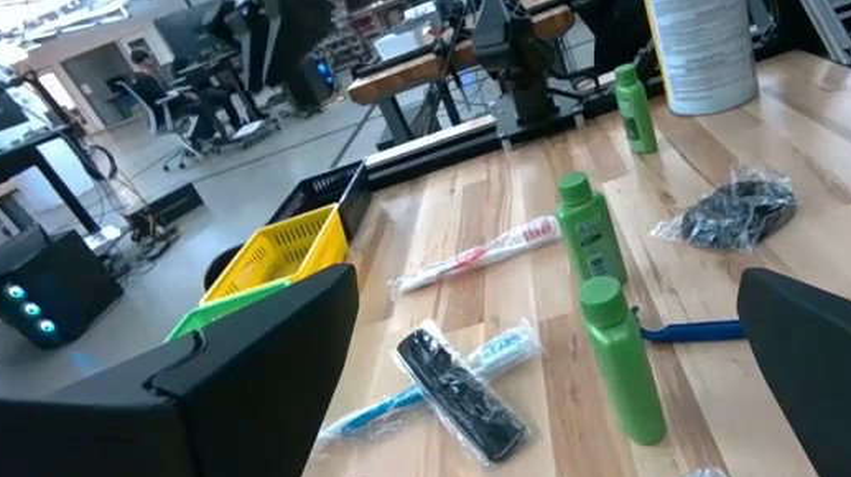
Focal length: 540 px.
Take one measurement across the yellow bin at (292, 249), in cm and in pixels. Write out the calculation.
Physical size ≈ 13.2 cm
Edges: (221, 273), (342, 232)
Size in the image = √((342 − 221)² + (273 − 232)²) = 128 px
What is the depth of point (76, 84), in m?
4.272
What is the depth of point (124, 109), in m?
4.572
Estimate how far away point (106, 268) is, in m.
3.196
